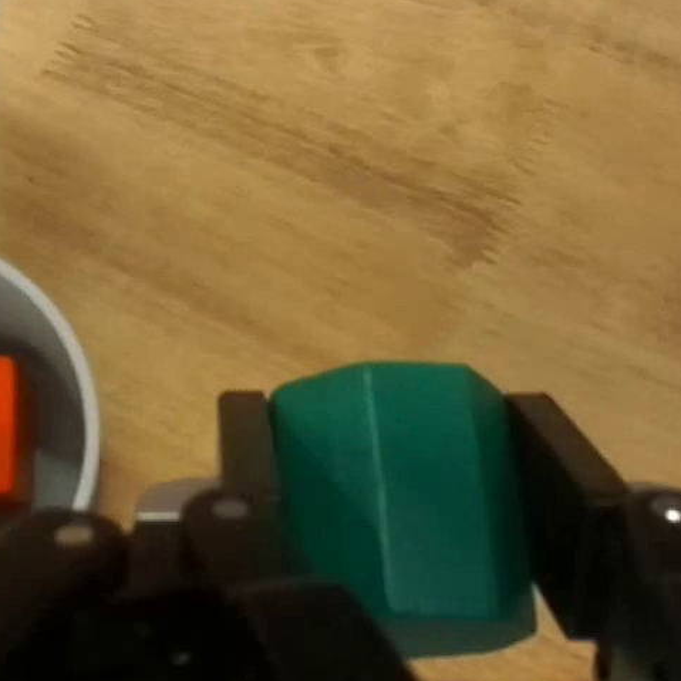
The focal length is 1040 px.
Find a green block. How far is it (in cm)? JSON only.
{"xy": [401, 513], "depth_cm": 14.3}
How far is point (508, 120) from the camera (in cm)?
29.1
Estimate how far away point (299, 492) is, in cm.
15.2
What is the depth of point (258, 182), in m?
0.286
